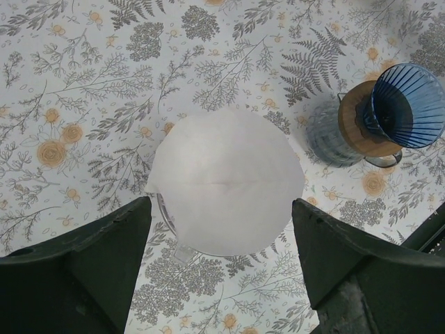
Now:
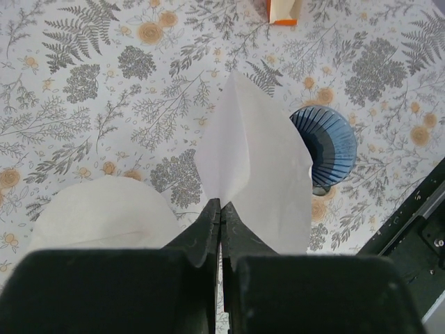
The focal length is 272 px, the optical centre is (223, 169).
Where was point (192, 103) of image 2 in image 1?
[255, 68]
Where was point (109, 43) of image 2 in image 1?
[173, 2]
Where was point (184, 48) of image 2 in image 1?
[248, 11]
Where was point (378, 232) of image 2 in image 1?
[435, 213]
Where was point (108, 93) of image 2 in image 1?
[171, 53]
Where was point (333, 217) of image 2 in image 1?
[391, 193]
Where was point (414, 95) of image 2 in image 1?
out of view
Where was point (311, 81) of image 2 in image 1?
[375, 52]
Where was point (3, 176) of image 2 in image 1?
[66, 131]
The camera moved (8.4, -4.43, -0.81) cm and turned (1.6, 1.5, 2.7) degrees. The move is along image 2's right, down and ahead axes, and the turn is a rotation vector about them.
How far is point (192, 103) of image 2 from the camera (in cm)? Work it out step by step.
In image 1: (255, 68)
Lens distortion: small
Without the rotation = (255, 68) rotated by (-1.6, -1.5, -2.7) degrees = (243, 76)
Shift in x = 243 − 192 = 51 px
Pixels from centre = 243 − 223 = 20 px
Depth = (focal length × move right − pixels from centre × move ahead) / shift = (272 × 8.4 − 20 × (-0.81)) / 51 = (2284.8 − (-16.2)) / 51 = 2301 / 51 = 45.1 cm
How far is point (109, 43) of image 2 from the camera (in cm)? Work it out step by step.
In image 1: (173, 2)
Lens distortion: small
Without the rotation = (173, 2) rotated by (-1.6, -1.5, -2.7) degrees = (159, 14)
Shift in x = 159 − 109 = 50 px
Pixels from centre = 159 − 223 = -64 px
Depth = (focal length × move right − pixels from centre × move ahead) / shift = (272 × 8.4 − (-64) × (-0.81)) / 50 = (2284.8 − 51.84) / 50 = 2232.96 / 50 = 44.7 cm
